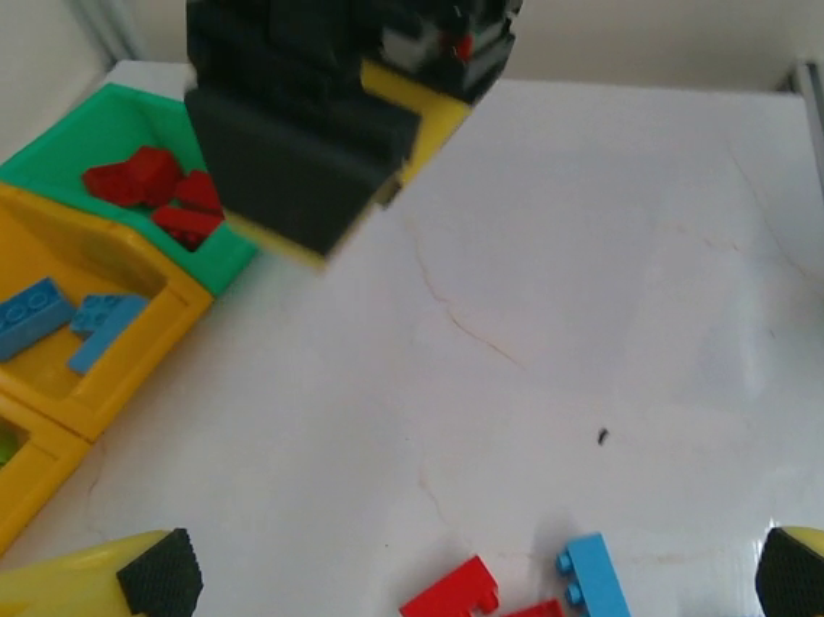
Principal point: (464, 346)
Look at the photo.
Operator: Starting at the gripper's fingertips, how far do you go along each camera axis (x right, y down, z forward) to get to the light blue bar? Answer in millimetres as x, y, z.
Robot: (67, 90, 182)
